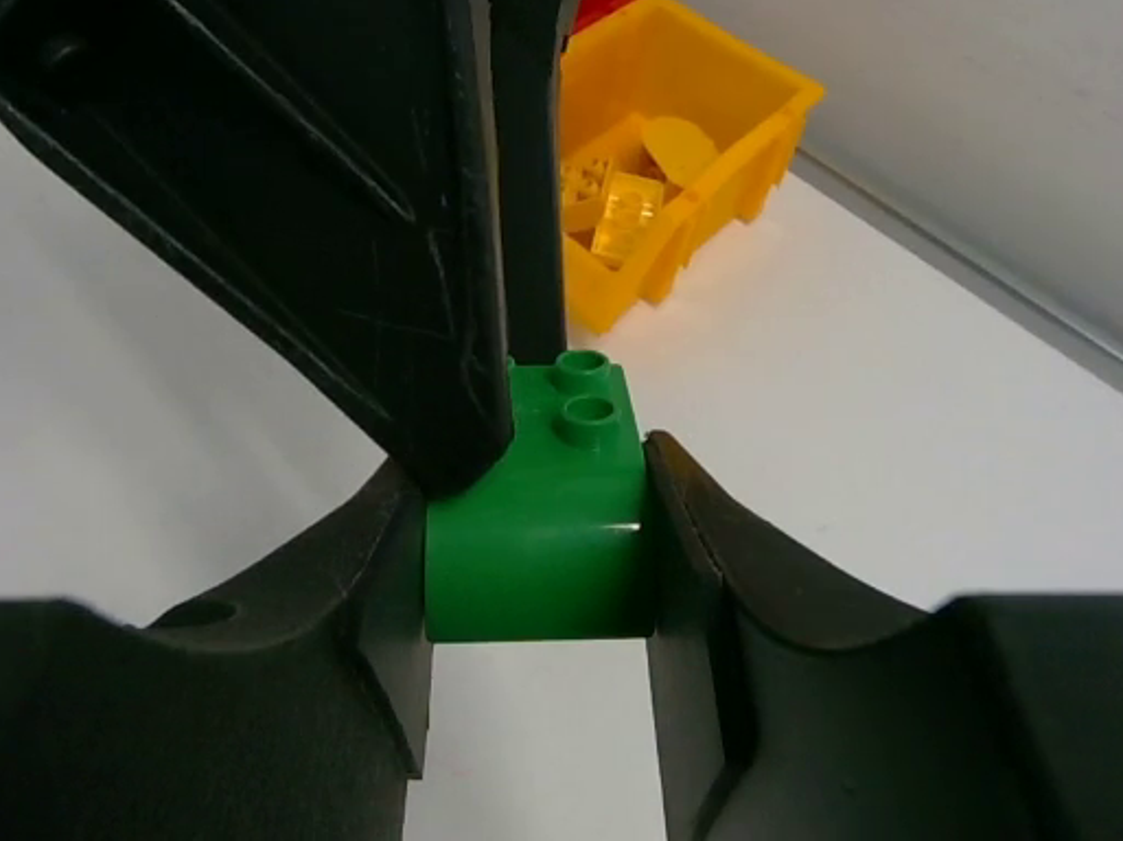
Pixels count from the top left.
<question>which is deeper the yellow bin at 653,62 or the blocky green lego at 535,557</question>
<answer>The yellow bin.</answer>
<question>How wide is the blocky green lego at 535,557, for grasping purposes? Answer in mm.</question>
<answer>26 mm.</answer>
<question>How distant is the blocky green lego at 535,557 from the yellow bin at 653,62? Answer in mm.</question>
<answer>437 mm.</answer>
